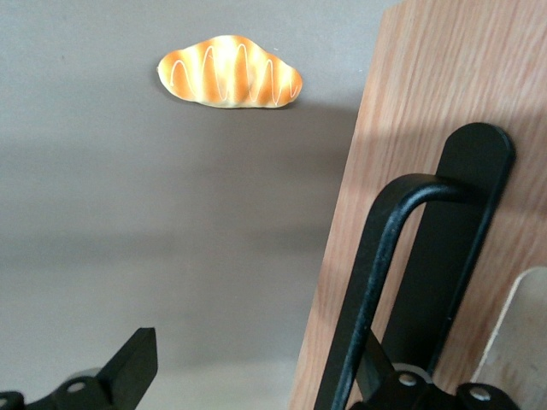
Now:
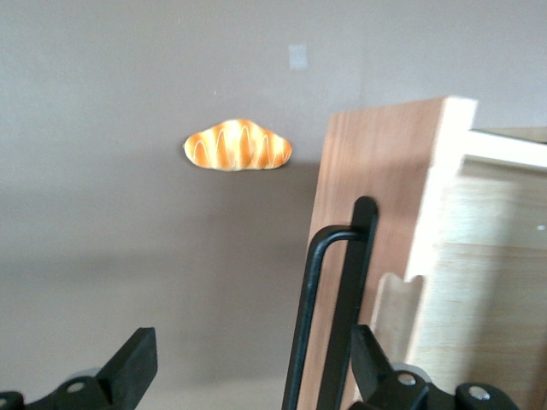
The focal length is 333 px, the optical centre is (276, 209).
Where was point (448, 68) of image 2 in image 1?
out of view
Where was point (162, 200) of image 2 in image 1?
[129, 143]
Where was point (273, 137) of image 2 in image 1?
[279, 63]
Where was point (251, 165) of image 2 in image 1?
[249, 100]
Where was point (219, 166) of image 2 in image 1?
[205, 98]
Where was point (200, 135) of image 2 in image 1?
[180, 53]
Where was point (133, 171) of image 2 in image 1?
[88, 101]
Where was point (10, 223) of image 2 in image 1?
out of view
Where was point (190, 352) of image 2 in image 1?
[167, 333]
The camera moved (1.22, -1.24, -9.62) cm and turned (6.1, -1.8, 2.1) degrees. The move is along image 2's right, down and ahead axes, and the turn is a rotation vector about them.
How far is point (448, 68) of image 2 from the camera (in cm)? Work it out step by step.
Same point in image 1: out of view, so can't triangulate
Depth ≈ 48.3 cm
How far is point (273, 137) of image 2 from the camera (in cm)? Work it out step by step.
Same point in image 1: (279, 63)
Lens distortion: small
Corrected for the turn = (279, 63) rotated by (-6.1, 1.8, -2.1) degrees = (285, 103)
Disparity in y = 103 - 137 = -34 px
Pixels from centre = 103 - 209 = -106 px
Depth = (focal length · move down - pixels from centre · move ahead) / disparity = (333 · (-1.24) - (-106) · (-9.62)) / (-34) = (-412.92 - 1019.72) / (-34) = -1432.64 / (-34) = 42.1 cm
